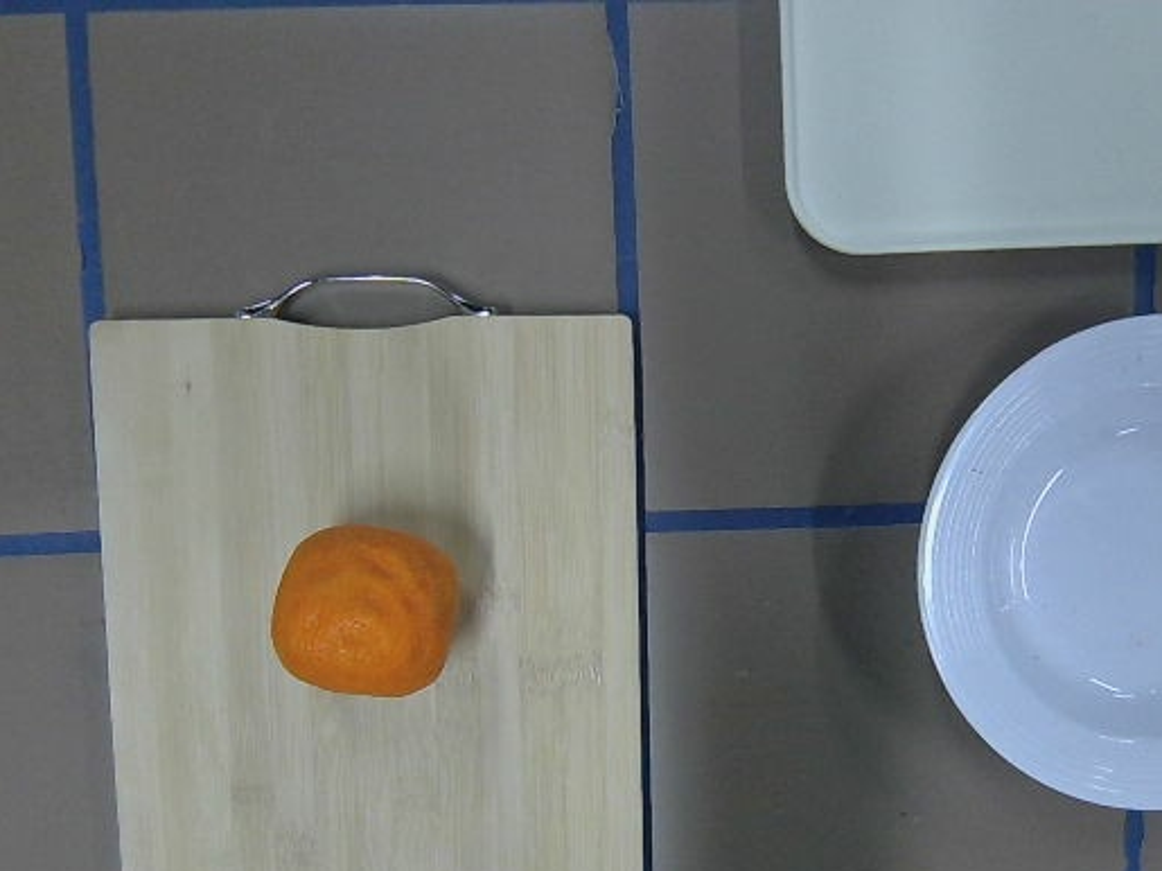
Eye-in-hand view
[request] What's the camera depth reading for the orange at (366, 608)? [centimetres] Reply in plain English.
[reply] It's about 42.4 cm away.
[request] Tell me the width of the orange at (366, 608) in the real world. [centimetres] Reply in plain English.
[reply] 7.3 cm wide.
